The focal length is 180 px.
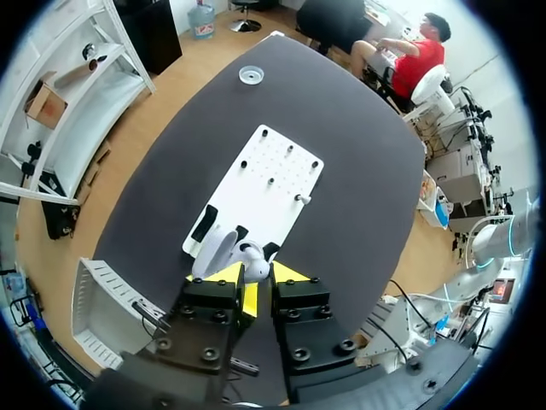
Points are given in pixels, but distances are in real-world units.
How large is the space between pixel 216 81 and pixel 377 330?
912 millimetres

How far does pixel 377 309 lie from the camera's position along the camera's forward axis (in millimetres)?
490

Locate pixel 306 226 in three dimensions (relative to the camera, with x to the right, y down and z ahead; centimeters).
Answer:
(8.6, 5.3, 34.4)

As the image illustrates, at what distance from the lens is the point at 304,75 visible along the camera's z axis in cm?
39.6

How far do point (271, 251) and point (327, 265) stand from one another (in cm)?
13.6

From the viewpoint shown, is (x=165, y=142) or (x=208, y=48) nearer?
(x=165, y=142)

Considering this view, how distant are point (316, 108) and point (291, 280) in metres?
0.41

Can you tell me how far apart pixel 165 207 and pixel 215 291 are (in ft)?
0.96

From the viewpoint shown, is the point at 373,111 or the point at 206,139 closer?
the point at 206,139

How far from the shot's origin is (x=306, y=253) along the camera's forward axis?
1.109 feet

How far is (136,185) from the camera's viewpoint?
0.31 m

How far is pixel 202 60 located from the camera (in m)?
1.17

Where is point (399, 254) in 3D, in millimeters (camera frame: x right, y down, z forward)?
(374, 149, 371)

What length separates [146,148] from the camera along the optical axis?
103.9 cm

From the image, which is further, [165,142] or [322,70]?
[322,70]

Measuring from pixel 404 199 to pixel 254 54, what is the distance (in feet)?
1.93

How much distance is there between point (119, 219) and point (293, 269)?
1.244ft

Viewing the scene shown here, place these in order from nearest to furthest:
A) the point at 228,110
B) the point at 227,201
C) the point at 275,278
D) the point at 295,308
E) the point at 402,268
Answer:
the point at 295,308 → the point at 275,278 → the point at 227,201 → the point at 228,110 → the point at 402,268

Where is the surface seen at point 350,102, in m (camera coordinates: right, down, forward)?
(0.241, -0.266, 0.404)

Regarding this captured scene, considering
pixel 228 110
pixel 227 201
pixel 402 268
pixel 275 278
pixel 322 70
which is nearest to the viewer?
pixel 275 278

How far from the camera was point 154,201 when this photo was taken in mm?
313

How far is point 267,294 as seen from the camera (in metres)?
0.32

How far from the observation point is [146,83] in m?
0.95
